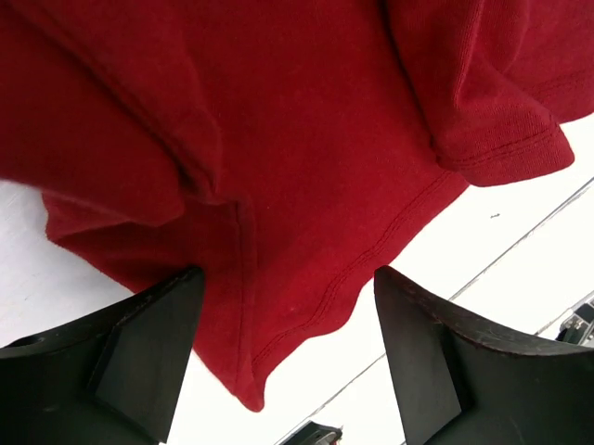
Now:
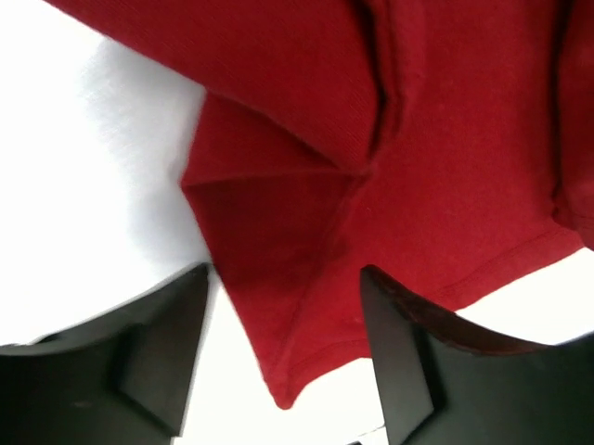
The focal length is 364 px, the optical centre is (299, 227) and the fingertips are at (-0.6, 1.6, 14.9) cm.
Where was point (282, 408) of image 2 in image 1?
[256, 411]
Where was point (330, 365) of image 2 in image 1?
[282, 354]
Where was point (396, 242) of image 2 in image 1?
[300, 227]
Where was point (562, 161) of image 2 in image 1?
[428, 115]
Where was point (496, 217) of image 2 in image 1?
[388, 177]
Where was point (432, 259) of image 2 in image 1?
[342, 232]
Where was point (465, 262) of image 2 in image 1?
[374, 226]
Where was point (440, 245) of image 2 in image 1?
[345, 217]
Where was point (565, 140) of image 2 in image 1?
[423, 97]
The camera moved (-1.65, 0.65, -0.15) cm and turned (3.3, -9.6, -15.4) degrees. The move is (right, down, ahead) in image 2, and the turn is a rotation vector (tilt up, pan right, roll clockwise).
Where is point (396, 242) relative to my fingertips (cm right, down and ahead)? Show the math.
In image 1: (300, 227)
Lens distortion: small
Corrected for the turn = (300, 227) rotated by (-3.3, 9.6, 15.4) degrees = (358, 256)
Shift in x = 358 - 396 = -38 px
Pixels from centre = 358 - 299 = 59 px
Depth = (focal length * move right - pixels from centre * move ahead) / shift = (364 * (-1.65) - 59 * (-0.15)) / (-38) = (-600.6 - (-8.85)) / (-38) = -591.75 / (-38) = 15.6 cm
Right of the camera = (x - centre x) * depth / focal length = (396 - 299) * 15.6 / 364 = 4.2 cm
Down from the camera = (y - centre y) * depth / focal length = (242 - 227) * 15.6 / 364 = 0.6 cm
From the fingertips = (right, down, depth) - fingertips = (4.2, 0.6, 15.6) - (-0.6, 1.6, 14.9) = (4.8, -1.0, 0.7) cm
Would the fingertips close on that exact spot? maybe
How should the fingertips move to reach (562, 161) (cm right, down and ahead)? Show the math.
In image 1: (428, 115)
Lens distortion: small, but the parallax is too slight for a reliable depth
Depth ~ 14.1 cm
Right of the camera = (x - centre x) * depth / focal length = (562 - 299) * 14.1 / 364 = 10.2 cm
Down from the camera = (y - centre y) * depth / focal length = (161 - 227) * 14.1 / 364 = -2.6 cm
From the fingertips = (right, down, depth) - fingertips = (10.2, -2.6, 14.1) - (-0.6, 1.6, 14.9) = (10.8, -4.2, -0.8) cm
Would the fingertips close on that exact spot? no
